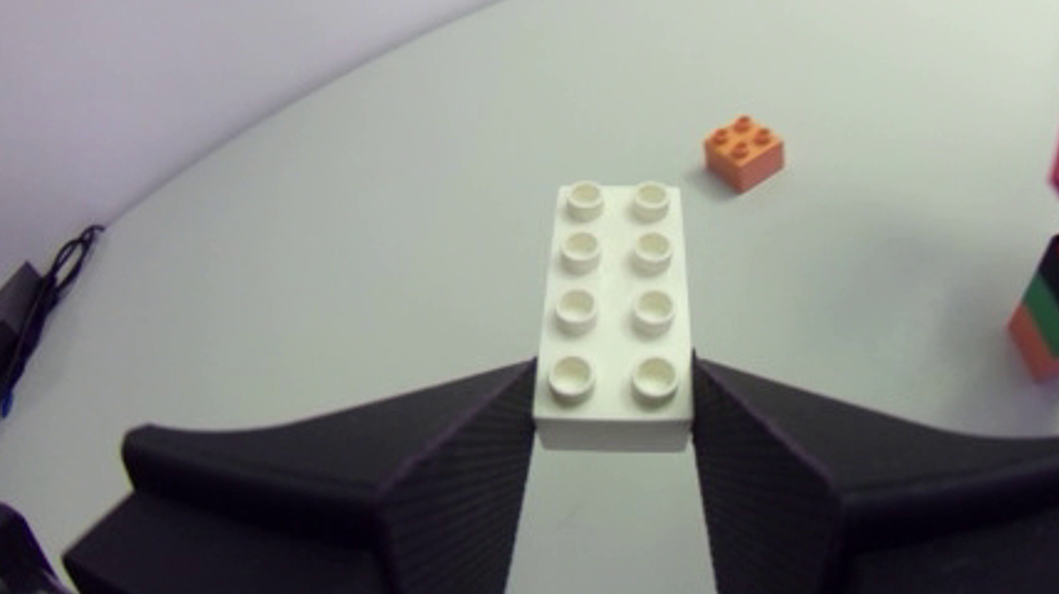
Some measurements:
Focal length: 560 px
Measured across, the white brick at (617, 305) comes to 0.031 metres.
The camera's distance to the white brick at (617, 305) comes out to 0.119 metres.
